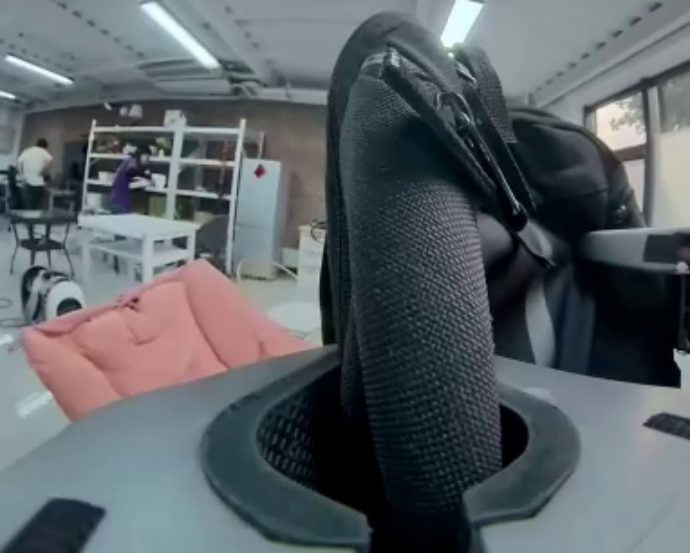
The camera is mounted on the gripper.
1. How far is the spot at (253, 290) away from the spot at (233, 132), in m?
1.99m
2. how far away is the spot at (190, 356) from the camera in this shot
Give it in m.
0.70m
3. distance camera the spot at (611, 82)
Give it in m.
1.53m
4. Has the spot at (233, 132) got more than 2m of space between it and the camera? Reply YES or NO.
YES
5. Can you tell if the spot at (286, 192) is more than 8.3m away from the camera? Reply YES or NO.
NO
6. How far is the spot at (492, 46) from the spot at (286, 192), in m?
3.14m
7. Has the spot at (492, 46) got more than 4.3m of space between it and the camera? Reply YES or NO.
NO
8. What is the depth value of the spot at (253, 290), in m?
3.22m
